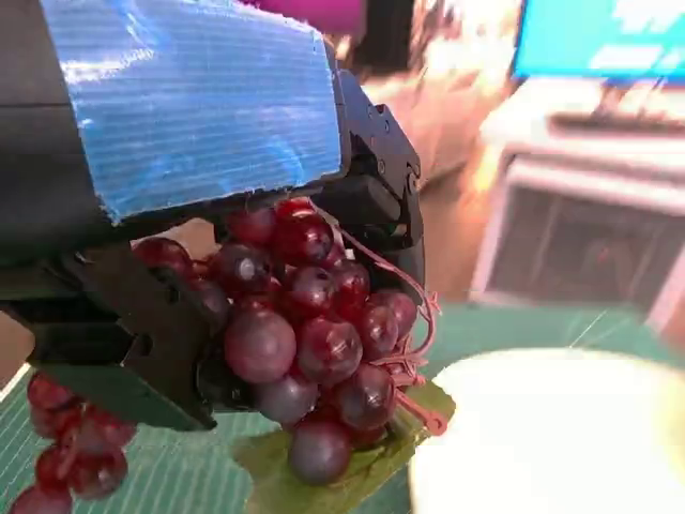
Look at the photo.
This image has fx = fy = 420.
Find the depth of the spot at x=244, y=432.
around 30.2 cm
From the camera, how far is the spot at x=644, y=129?
around 113.5 cm
Tell me the distance from the camera to the spot at x=622, y=389.
around 30.0 cm
